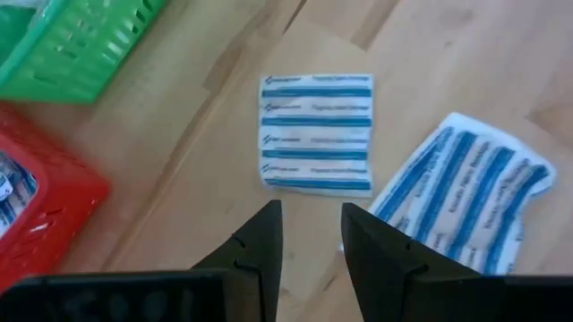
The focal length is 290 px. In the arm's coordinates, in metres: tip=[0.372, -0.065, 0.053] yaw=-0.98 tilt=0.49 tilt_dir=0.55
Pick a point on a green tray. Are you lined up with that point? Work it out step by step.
Green tray: at (58, 68)
Where the gripper would land: (307, 212)
Offset right in the picture ≈ -0.111 m
Offset up in the picture ≈ 0.064 m
Picture right, in the arm's axes = (cos(yaw), sin(yaw)) = (cos(-0.98), sin(-0.98)) = (0.557, -0.830)
Picture up, in the arm's axes = (-sin(yaw), cos(yaw)) = (0.830, 0.557)
Move = offset right × picture right + offset up × picture up = -0.111 × (0.557, -0.830) + 0.064 × (0.830, 0.557) = (-0.009, 0.128) m
New position = tip + move = (0.372, -0.065) + (-0.009, 0.128) = (0.363, 0.063) m
Distance to move = √((-0.009)² + 0.128²) = 0.128 m
Lined up (within 0.02 m)? 0.128 ≥ 0.02, so no
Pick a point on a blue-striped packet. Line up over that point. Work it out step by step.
Blue-striped packet: at (457, 195)
Where the gripper would land: (307, 212)
Offset right in the picture ≈ 0.073 m
Offset up in the picture ≈ 0.009 m
Picture right, in the arm's axes = (cos(yaw), sin(yaw)) = (cos(-0.98), sin(-0.98)) = (0.557, -0.830)
Picture up, in the arm's axes = (-sin(yaw), cos(yaw)) = (0.830, 0.557)
Move = offset right × picture right + offset up × picture up = 0.073 × (0.557, -0.830) + 0.009 × (0.830, 0.557) = (0.048, -0.056) m
New position = tip + move = (0.372, -0.065) + (0.048, -0.056) = (0.420, -0.121) m
Distance to move = √(0.048² + (-0.056)²) = 0.074 m
Lined up already (within 0.02 m)? 0.074 ≥ 0.02, so no
